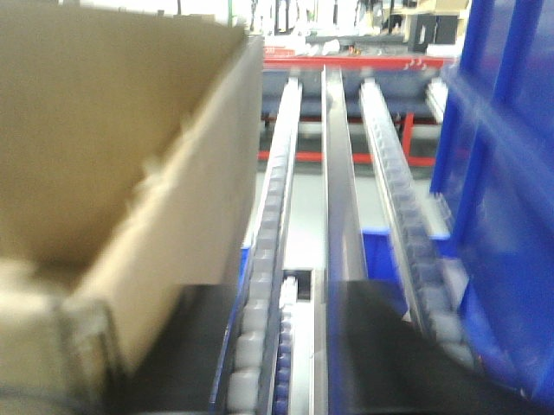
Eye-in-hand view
- In this image, is the spot at pixel [183, 275] over 0.058 metres away from the camera?
= yes
- Of the spot at pixel [471, 266] and the spot at pixel [140, 121], which one is farther from the camera?
= spot at pixel [471, 266]
- Of the spot at pixel [434, 107] and the spot at pixel [54, 161], which has the smaller depth?
= spot at pixel [54, 161]
- What's the depth of the spot at pixel [547, 190] in this frame (meters)?
= 0.27
- Could you estimate how far the spot at pixel [162, 353] is from the camera (meters)?
= 0.09
- Work out how far the spot at pixel [183, 275] is from the spot at pixel [162, 353]. I need it in meters.
= 0.04
